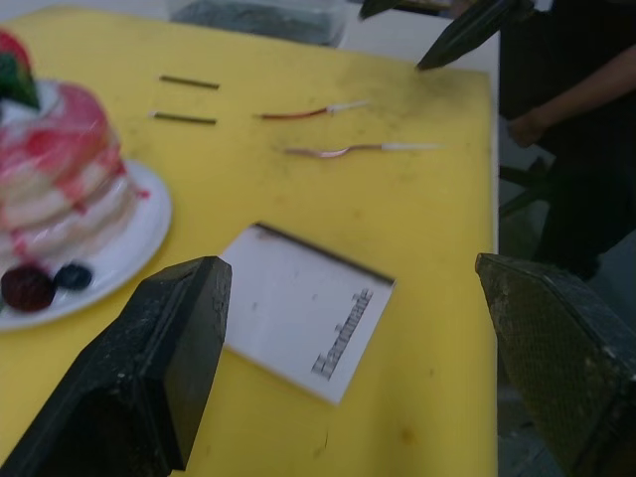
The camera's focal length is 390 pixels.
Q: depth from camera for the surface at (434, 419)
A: Roughly 151 millimetres
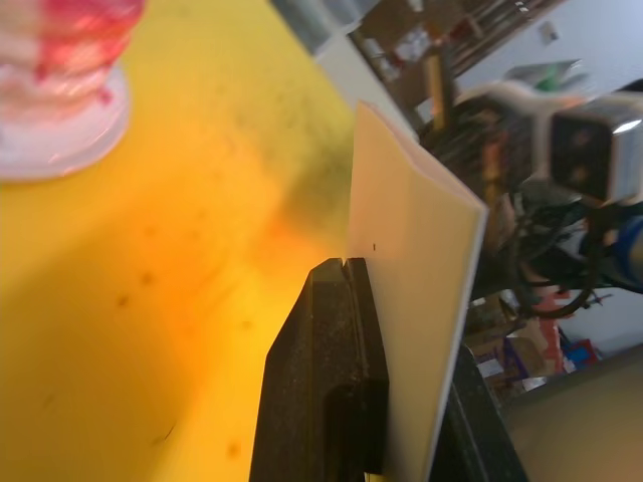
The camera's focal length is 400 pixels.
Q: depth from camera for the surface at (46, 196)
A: Roughly 156 millimetres
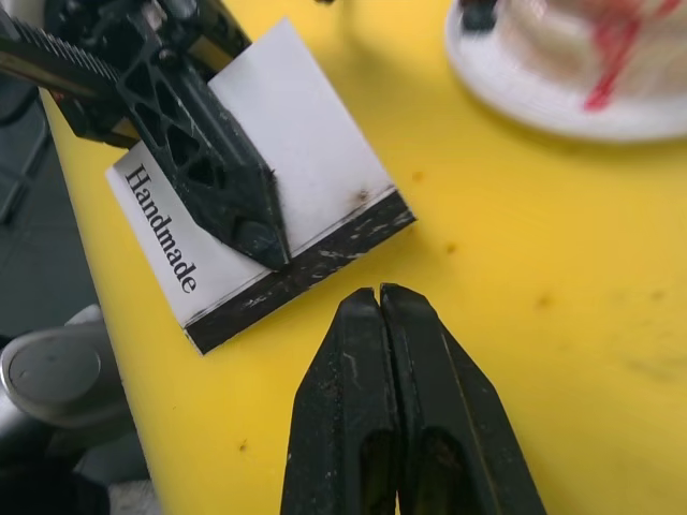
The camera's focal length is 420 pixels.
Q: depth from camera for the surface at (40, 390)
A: Roughly 290 millimetres
